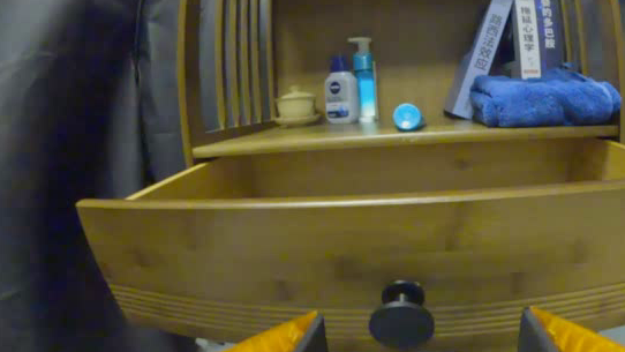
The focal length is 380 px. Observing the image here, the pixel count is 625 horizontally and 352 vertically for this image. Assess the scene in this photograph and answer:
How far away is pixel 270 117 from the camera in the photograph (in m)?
0.77

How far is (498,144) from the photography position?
419mm

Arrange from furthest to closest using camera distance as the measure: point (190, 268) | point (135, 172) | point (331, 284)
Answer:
point (135, 172) → point (190, 268) → point (331, 284)

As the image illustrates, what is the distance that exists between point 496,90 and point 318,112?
445mm

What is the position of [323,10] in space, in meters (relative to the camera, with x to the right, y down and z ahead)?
(0.002, -0.398, 0.736)

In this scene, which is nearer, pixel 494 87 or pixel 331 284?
pixel 331 284

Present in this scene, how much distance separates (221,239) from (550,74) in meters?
0.51

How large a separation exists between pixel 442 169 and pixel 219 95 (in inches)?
13.78

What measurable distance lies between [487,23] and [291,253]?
0.53 meters

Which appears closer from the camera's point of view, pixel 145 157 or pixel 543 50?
pixel 543 50

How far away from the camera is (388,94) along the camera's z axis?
0.74 metres

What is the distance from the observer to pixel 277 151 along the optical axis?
0.44 m

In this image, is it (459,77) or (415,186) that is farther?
(459,77)

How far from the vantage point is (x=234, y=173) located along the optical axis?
1.653ft

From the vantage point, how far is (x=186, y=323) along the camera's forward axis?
24.5 centimetres

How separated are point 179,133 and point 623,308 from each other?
88.0 cm

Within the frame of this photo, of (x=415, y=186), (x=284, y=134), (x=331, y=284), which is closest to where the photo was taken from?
(x=331, y=284)

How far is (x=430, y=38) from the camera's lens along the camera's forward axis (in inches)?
27.35

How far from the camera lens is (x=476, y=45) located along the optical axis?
1.736 ft

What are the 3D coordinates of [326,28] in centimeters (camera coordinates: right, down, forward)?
(1.3, -35.3, 74.3)

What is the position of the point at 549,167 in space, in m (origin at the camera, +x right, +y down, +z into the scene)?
(0.300, -0.013, 0.415)

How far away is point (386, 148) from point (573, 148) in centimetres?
24.6

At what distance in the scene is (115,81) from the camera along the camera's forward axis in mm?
787
